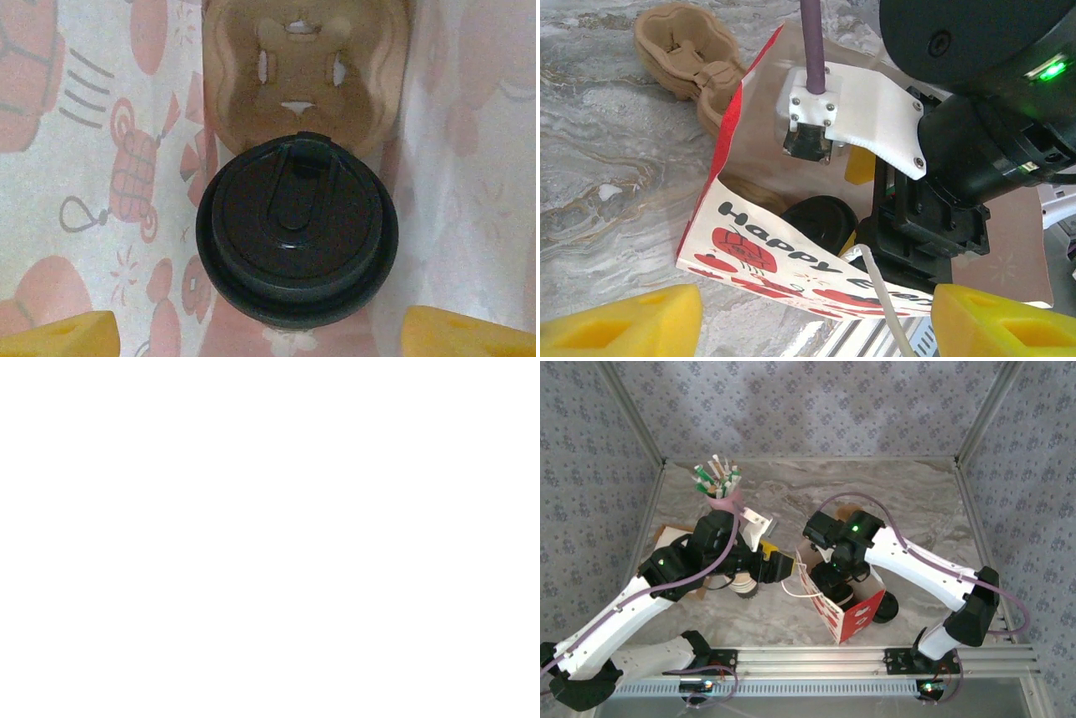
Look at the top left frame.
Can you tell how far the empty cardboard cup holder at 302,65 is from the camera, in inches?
8.9 inches
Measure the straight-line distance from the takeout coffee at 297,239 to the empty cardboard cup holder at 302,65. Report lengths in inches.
4.9 inches
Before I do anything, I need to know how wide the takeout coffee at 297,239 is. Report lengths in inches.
3.4 inches
